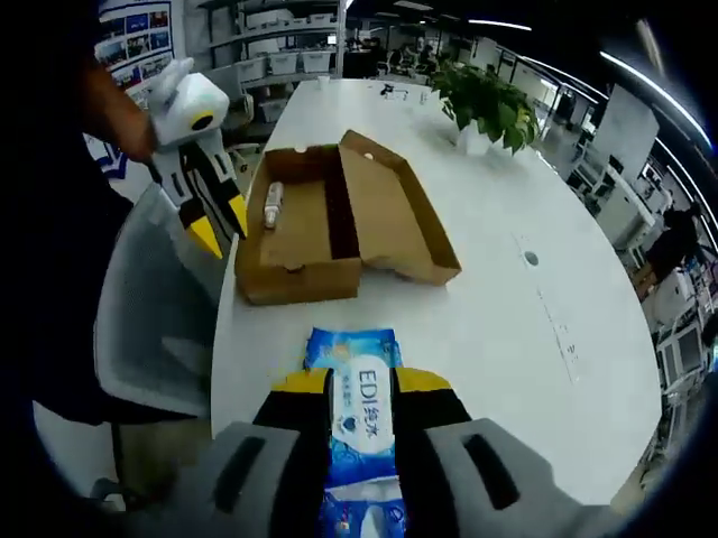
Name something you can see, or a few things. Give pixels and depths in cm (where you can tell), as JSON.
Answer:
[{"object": "grey chair", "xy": [157, 314]}, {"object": "small white tube", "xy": [273, 204], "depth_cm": 40.6}, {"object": "box", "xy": [303, 241], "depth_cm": 39.4}, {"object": "wipes pack", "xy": [365, 349], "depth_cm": 25.8}, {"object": "potted plant", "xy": [488, 101], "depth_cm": 47.8}]

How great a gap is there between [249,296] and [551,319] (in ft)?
1.70

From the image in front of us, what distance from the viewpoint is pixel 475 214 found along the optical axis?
0.48 meters

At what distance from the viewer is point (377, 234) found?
13.01 inches

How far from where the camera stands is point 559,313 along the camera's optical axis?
13.27 inches

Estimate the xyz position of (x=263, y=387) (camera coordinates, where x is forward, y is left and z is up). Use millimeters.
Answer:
(254, 124, -156)

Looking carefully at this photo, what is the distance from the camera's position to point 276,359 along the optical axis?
278 millimetres

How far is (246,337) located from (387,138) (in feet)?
2.22

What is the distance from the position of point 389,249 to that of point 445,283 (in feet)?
0.34

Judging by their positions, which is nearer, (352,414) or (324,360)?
(352,414)

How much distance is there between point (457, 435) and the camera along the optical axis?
5.2 cm

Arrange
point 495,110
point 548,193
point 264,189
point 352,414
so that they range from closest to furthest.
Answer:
point 352,414
point 264,189
point 495,110
point 548,193

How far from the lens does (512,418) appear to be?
23.2cm

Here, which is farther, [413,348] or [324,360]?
[413,348]

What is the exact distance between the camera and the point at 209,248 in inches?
8.04

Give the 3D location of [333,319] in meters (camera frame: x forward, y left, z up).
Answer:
(0.319, 0.036, -0.076)

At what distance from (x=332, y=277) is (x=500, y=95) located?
678 mm

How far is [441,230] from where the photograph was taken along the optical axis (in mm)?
371
